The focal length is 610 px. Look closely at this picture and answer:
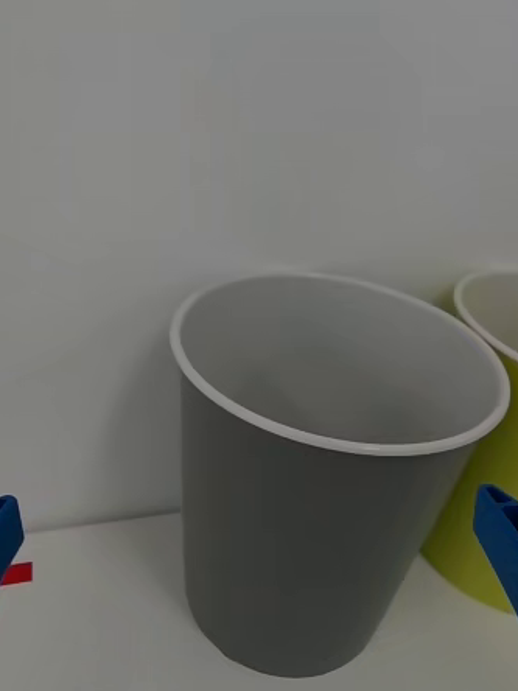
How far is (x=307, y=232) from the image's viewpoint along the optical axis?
45.1cm

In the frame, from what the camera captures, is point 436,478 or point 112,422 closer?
point 436,478

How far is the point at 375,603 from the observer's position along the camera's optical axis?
1.330 feet

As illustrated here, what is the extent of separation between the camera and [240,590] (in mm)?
396

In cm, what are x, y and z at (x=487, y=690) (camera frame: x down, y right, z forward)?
(24.7, 16.4, 44.1)

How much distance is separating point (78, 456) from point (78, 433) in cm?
2.3

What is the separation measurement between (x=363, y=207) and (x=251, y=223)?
8.8 centimetres

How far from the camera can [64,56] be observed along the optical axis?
34.4 cm

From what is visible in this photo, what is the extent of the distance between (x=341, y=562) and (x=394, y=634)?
0.16m

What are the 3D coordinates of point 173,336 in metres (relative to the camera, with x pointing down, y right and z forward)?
(-0.005, -0.050, 0.358)

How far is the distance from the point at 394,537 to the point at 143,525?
257 mm

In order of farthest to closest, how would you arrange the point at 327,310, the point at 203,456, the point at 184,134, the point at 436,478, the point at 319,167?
the point at 327,310
the point at 319,167
the point at 184,134
the point at 203,456
the point at 436,478

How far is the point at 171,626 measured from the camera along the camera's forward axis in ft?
1.48

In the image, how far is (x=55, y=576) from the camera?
1.557 ft

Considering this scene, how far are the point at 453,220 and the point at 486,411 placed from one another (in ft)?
0.64

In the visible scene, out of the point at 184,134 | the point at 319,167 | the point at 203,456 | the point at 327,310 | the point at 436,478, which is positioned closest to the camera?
the point at 436,478

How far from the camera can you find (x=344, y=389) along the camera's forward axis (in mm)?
493

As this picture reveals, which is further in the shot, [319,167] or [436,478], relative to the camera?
[319,167]

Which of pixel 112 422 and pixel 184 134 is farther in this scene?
pixel 112 422

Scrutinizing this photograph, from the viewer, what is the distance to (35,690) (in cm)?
39.8

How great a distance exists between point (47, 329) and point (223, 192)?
0.15 metres

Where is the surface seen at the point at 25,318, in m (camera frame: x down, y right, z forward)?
(-0.019, -0.159, 0.414)

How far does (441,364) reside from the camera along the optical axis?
430 millimetres
